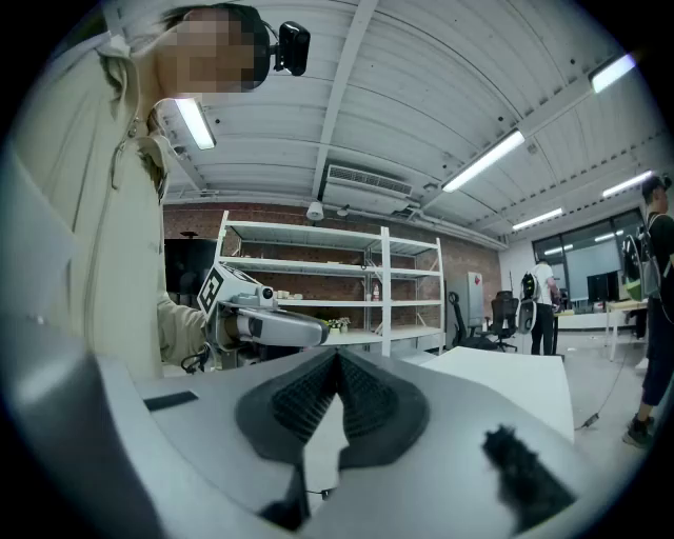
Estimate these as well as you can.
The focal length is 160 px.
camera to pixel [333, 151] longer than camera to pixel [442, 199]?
no
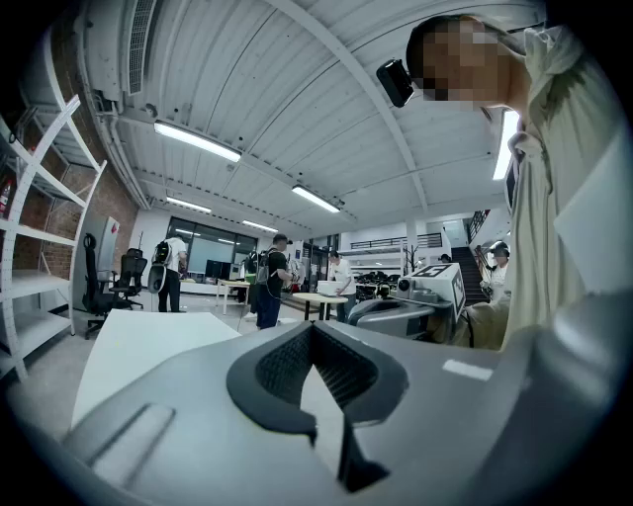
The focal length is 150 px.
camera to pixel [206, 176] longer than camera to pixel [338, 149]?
yes
